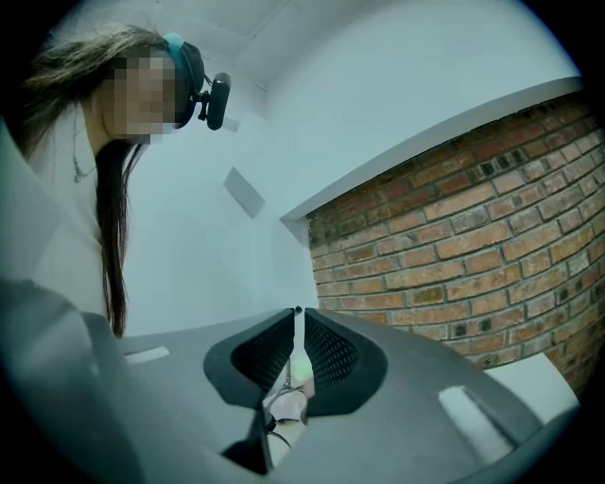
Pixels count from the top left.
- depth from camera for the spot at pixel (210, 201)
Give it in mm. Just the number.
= 575
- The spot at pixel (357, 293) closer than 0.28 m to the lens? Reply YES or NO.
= NO
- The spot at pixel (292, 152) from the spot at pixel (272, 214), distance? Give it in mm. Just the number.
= 292
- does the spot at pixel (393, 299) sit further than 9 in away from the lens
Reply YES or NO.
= YES
